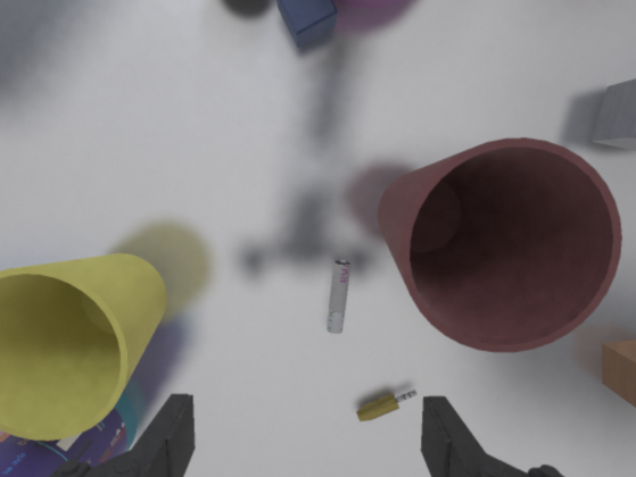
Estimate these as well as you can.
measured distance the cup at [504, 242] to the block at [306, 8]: 15.5 centimeters
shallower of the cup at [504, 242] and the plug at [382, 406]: The cup
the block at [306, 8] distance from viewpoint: 20.2 centimeters
